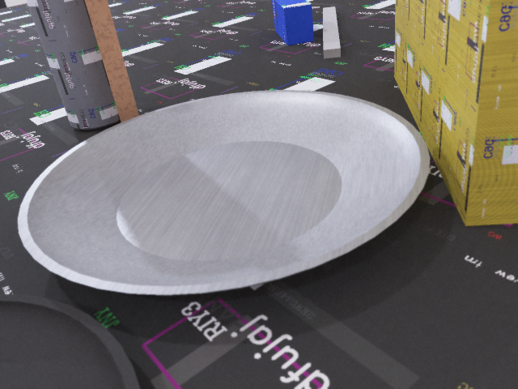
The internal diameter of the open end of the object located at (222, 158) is 23.2 cm.
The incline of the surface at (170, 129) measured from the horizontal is 26°.
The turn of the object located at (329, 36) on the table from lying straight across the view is 84°.
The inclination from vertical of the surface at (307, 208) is 90°.
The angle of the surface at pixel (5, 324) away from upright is 64°.
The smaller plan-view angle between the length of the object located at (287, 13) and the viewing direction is 3°.
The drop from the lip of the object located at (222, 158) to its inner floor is 2.3 cm.
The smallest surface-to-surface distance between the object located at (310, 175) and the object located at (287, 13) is 24.3 cm.
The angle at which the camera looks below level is 31°.
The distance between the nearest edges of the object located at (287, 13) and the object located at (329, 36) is 1.2 cm.
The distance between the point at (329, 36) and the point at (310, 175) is 33.5 cm.
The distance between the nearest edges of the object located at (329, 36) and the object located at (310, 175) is 17.5 cm.
